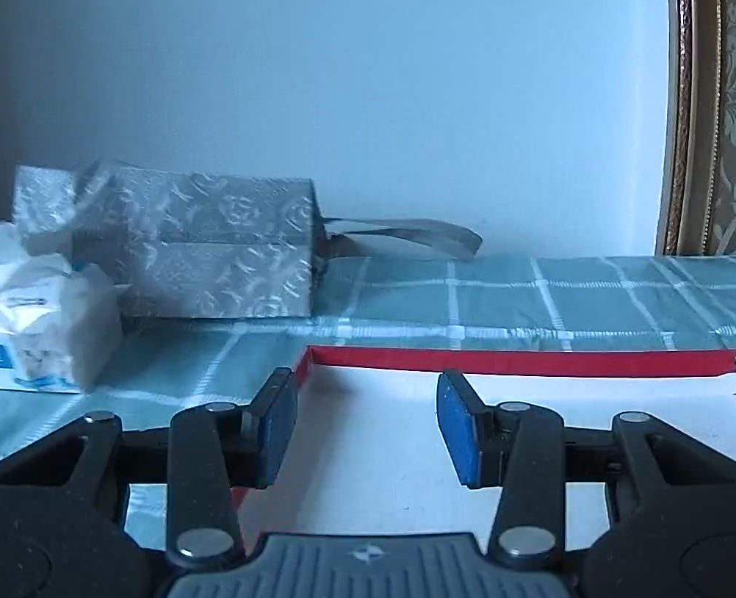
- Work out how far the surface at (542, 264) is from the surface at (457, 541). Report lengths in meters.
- The Euclidean distance from the surface at (542, 264) to the surface at (457, 541) measures 0.524 m.
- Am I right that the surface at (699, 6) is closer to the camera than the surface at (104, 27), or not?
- yes
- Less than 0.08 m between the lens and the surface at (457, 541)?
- yes
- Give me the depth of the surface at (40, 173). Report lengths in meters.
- The surface at (40, 173) has a depth from the camera of 0.432 m.
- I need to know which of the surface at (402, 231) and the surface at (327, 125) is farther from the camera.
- Between the surface at (402, 231) and the surface at (327, 125), the more distant from the lens is the surface at (327, 125).
